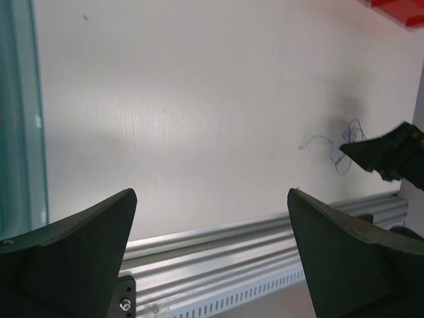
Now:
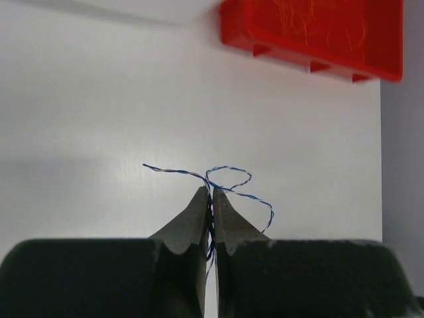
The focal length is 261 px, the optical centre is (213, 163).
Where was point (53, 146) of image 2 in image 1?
[156, 17]
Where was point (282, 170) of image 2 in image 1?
[331, 92]
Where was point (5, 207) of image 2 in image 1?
[117, 64]
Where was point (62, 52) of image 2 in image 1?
out of view
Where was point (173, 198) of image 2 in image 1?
[243, 92]
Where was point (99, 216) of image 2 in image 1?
[185, 92]
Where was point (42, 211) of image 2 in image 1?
[143, 75]
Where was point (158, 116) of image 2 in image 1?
[240, 12]
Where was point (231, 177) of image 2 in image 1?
[289, 87]
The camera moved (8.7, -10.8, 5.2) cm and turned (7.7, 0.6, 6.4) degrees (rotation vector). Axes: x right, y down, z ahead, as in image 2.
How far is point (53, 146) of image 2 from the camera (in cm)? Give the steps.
In image 1: (156, 17)
Lens distortion: small
Corrected for the turn = (156, 17) rotated by (-7.7, -0.6, -6.4) degrees = (144, 67)
Parallax in x = 144 − 53 = 91 px
Pixels from centre = 144 − 213 = -69 px
Depth = (focal length × move right − pixels from centre × move ahead) / parallax = (261 × 8.7 − (-69) × 5.2) / 91 = (2270.7 − (-358.8)) / 91 = 2629.5 / 91 = 28.9 cm
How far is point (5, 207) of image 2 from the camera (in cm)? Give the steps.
In image 1: (117, 64)
Lens distortion: small
Corrected for the turn = (117, 64) rotated by (-7.7, -0.6, -6.4) degrees = (109, 113)
Parallax in x = 109 − 5 = 104 px
Pixels from centre = 109 − 213 = -104 px
Depth = (focal length × move right − pixels from centre × move ahead) / parallax = (261 × 8.7 − (-104) × 5.2) / 104 = (2270.7 − (-540.8)) / 104 = 2811.5 / 104 = 27.0 cm
